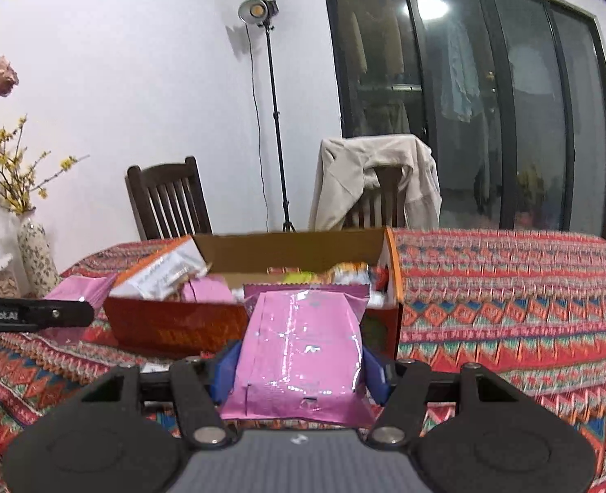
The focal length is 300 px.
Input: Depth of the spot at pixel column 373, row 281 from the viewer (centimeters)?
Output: 34.5 cm.
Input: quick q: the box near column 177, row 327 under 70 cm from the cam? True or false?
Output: True.
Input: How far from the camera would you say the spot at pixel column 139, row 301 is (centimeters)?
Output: 27.3 cm.
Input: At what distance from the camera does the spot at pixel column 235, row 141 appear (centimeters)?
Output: 158.1 cm.
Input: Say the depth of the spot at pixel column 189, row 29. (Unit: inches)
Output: 43.9 in.
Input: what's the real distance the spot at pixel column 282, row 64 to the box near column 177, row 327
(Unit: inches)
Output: 72.5 in.
